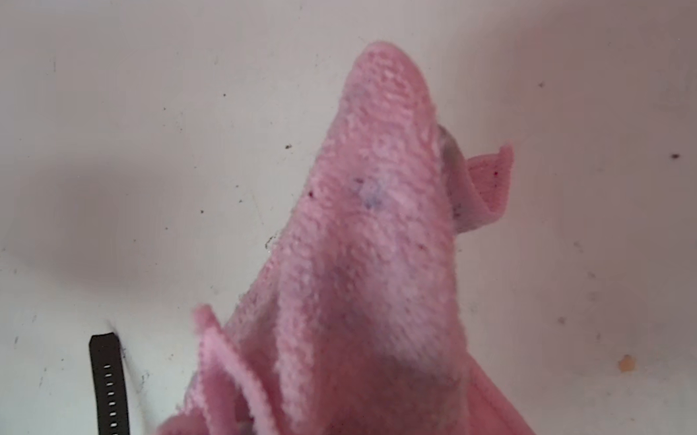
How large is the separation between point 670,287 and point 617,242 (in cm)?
2.4

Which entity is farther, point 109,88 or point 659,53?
point 109,88

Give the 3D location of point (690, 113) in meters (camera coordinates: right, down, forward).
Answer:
(0.140, -0.040, 0.196)

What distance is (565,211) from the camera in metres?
0.211

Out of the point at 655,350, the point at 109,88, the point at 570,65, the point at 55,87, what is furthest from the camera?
the point at 55,87

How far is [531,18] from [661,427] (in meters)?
0.178

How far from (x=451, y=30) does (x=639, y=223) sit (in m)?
0.128

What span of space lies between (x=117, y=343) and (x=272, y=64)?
229 mm

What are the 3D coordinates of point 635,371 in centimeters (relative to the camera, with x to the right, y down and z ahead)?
(11.6, 5.8, 19.3)

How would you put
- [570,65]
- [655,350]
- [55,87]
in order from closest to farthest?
1. [655,350]
2. [570,65]
3. [55,87]

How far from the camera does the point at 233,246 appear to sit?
294 mm

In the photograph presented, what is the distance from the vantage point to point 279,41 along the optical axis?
0.300 m

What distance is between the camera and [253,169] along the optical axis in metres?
0.295

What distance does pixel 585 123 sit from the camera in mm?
213

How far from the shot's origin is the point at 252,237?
0.946 ft

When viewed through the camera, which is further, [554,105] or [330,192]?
[554,105]

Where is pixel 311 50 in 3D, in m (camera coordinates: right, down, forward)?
(-0.026, -0.102, 0.288)

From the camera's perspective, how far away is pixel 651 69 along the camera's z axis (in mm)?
204

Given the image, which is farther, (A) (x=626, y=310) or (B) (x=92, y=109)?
(B) (x=92, y=109)

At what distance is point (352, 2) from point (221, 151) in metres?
0.129

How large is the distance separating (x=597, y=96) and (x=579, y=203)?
46mm

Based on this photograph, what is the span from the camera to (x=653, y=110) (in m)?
0.202

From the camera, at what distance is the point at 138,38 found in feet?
1.223
